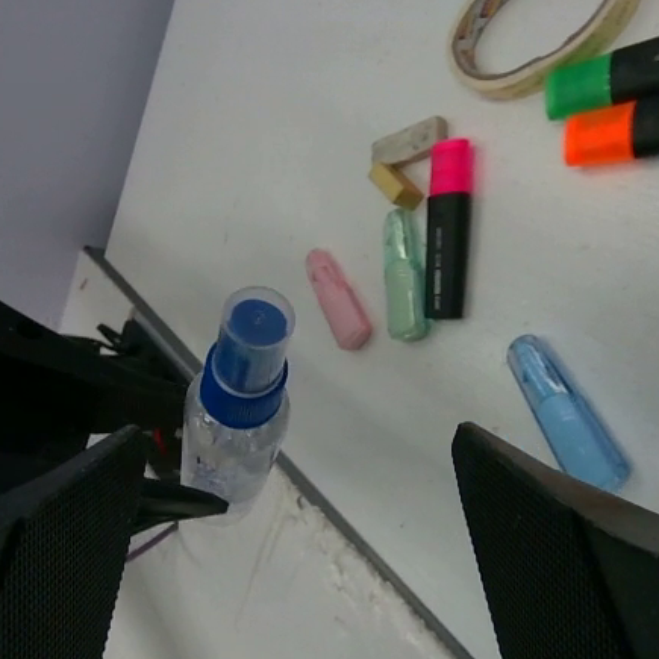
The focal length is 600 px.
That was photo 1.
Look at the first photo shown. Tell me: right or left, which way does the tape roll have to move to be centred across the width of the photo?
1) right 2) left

2) left

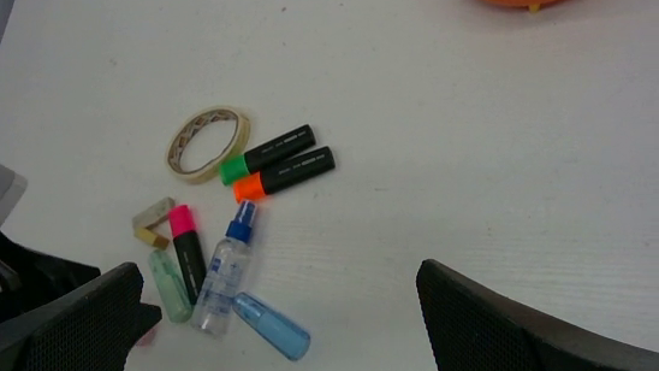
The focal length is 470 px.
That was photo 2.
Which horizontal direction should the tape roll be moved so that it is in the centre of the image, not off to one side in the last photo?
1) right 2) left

1) right

